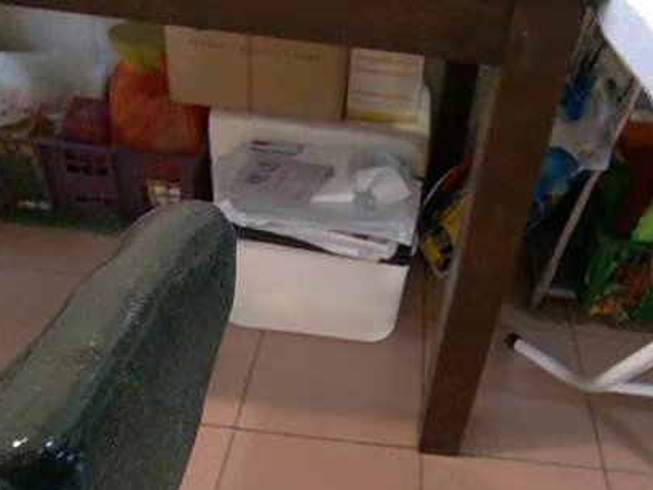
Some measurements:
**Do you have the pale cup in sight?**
No

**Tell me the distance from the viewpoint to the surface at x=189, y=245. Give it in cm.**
8.7 centimeters

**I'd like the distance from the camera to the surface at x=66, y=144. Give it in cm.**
123.4 centimeters

